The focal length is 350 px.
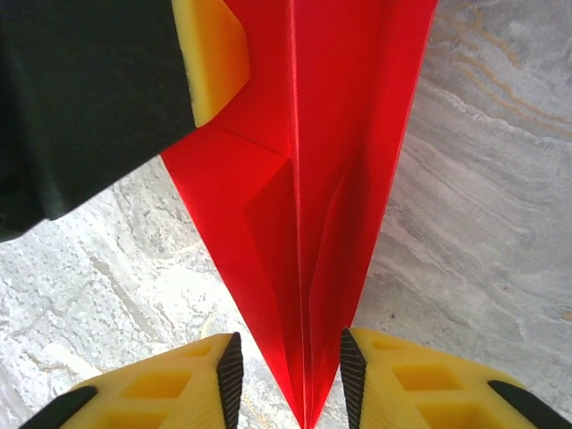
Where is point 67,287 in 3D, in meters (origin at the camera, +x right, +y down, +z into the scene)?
(-0.096, 0.032, 0.151)

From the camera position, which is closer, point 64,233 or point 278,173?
point 278,173

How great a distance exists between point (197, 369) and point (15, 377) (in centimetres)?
15.0

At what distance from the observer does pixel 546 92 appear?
10.0cm

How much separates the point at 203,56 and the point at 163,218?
0.245 ft

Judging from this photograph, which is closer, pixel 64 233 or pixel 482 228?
pixel 482 228

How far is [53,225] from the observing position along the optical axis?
0.15 m

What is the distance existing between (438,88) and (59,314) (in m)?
0.17

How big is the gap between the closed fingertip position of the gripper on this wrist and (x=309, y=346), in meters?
0.02

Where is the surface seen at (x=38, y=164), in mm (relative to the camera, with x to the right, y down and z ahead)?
(-46, -9, 64)

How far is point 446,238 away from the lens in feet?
0.36

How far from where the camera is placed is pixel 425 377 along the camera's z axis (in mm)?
71

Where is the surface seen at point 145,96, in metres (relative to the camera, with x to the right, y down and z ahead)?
(-0.029, -0.025, 0.072)

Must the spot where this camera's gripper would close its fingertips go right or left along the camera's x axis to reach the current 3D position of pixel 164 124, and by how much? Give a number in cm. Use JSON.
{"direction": "left", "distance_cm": 2.8}

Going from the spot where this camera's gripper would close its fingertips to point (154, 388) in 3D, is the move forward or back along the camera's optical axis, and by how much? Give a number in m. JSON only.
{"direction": "back", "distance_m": 0.022}

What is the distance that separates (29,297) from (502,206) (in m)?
0.19

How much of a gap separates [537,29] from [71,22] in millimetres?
118

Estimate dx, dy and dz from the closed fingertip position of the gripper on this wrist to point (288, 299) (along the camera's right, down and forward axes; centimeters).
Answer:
(-0.1, -1.0, 1.0)

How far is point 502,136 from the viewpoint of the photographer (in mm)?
103

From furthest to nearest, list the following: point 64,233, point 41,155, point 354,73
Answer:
point 64,233 > point 354,73 > point 41,155

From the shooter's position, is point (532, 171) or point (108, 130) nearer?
point (108, 130)

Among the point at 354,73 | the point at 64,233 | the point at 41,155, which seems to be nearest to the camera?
the point at 41,155

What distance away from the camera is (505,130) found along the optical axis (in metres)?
0.10

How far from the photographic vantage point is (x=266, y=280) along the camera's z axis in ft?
0.33

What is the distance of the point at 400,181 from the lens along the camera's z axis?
0.11 metres

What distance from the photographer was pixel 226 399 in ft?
0.25

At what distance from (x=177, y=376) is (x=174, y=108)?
57 mm
